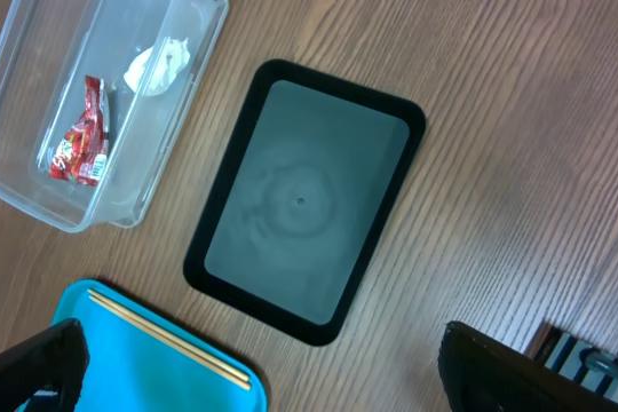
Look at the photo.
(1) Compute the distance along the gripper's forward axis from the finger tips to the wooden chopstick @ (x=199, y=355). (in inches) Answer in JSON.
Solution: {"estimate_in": 10}
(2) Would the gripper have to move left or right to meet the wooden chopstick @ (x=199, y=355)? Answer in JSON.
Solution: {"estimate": "left"}
